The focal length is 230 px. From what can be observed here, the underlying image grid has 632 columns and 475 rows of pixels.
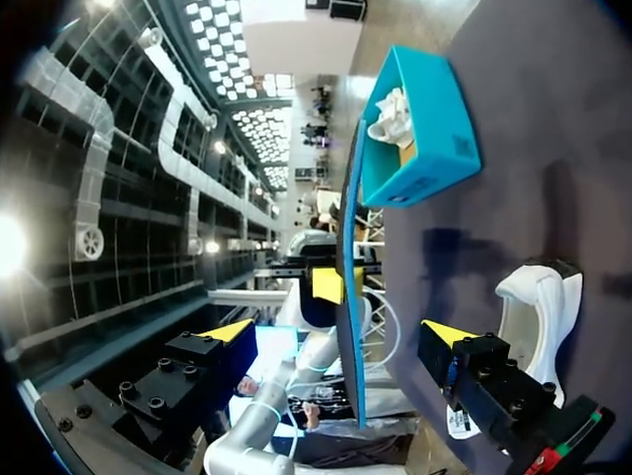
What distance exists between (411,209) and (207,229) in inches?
295.11

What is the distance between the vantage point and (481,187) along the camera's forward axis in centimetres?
32.6

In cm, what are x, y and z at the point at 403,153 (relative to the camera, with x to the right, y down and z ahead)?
(27.3, -26.8, 64.7)

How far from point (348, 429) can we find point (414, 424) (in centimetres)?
74.8

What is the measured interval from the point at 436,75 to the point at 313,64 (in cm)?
594.3

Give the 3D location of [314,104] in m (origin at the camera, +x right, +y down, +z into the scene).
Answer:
(-0.155, -4.585, 6.877)

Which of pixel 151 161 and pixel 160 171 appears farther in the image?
pixel 160 171

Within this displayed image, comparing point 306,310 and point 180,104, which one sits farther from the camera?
point 180,104

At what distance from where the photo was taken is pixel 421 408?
48.1cm

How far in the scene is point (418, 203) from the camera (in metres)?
0.585

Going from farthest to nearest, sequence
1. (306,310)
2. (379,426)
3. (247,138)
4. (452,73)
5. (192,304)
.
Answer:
(247,138), (192,304), (379,426), (452,73), (306,310)

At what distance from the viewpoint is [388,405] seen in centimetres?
127.9

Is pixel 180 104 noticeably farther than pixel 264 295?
No

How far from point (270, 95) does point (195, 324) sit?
306.61 inches

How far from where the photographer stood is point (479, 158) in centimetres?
31.9

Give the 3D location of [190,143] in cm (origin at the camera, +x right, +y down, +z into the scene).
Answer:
(-386.0, -282.7, 569.2)

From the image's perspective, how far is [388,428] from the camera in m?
1.723

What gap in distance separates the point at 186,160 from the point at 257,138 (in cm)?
295.5

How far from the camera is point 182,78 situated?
442.8 cm

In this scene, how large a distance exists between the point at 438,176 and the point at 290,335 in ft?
5.819

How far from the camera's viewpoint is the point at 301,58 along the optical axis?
4426 millimetres

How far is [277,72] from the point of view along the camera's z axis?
16.101ft

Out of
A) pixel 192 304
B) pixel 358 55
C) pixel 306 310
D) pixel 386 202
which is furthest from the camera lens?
pixel 192 304
